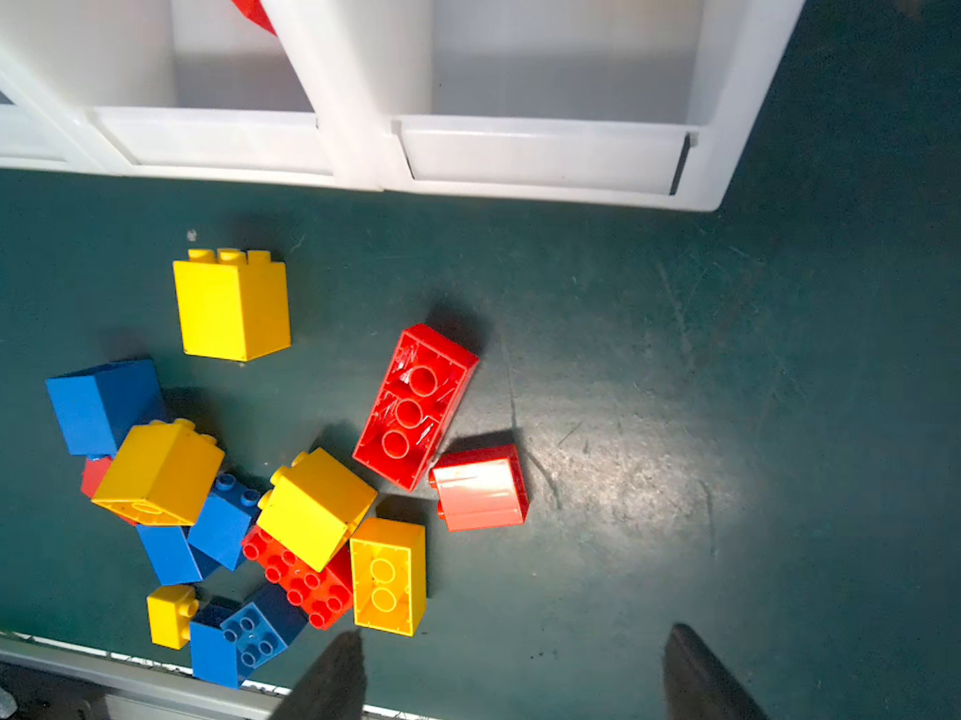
Align with the yellow cube at (228, 286): left or right? Tell me briefly.
Answer:
The yellow cube at (228, 286) lies to the gripper's left.
Determine whether the square yellow brick at (386, 542) is within 8 centimeters of the end-effector fingertips.
Answer:
No
Does the blue lego at (106, 397) sit on the left-hand side of the gripper in this picture?
Answer:
Yes
